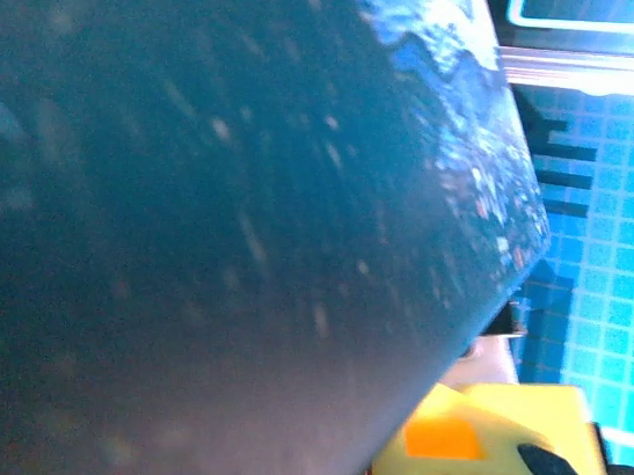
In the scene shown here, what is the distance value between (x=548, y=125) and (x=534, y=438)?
70.7 centimetres

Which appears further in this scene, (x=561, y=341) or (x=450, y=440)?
(x=561, y=341)

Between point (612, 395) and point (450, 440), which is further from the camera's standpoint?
point (612, 395)

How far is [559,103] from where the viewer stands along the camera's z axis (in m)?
0.661

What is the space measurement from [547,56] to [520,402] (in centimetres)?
69.5

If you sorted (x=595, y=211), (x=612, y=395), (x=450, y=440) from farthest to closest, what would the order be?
(x=595, y=211)
(x=612, y=395)
(x=450, y=440)

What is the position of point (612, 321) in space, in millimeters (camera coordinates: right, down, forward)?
(404, 115, 597)

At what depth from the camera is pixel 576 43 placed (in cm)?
61.4

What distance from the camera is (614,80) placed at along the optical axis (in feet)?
2.060

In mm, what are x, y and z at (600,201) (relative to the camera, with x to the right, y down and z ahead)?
(409, -52, 626)

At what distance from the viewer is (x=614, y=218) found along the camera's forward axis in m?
0.617

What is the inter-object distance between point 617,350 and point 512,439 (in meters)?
0.661

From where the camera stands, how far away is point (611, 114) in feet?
2.094

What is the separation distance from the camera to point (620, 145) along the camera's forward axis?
629 millimetres

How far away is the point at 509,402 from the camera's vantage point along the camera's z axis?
0.311 ft

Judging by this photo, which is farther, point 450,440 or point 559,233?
point 559,233

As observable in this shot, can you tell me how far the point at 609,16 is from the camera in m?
0.553

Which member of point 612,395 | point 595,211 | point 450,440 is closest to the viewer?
point 450,440

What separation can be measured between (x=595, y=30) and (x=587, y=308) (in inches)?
15.00

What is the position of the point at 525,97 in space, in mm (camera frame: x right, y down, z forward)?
(324, -217, 677)

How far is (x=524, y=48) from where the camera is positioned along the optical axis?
652 millimetres

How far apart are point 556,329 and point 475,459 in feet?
2.119

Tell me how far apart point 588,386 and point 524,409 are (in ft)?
2.020
